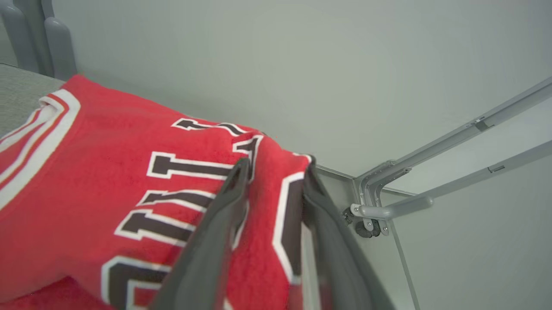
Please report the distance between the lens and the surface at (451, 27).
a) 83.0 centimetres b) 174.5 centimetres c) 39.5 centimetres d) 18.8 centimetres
c
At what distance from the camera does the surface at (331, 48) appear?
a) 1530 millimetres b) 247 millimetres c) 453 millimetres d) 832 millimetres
c
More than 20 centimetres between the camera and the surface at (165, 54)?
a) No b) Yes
b
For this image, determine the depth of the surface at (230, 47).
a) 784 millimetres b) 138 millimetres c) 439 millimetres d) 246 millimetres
c
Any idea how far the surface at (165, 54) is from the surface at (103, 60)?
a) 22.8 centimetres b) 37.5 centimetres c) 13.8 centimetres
c
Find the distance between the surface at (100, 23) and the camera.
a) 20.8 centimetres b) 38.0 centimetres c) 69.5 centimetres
b
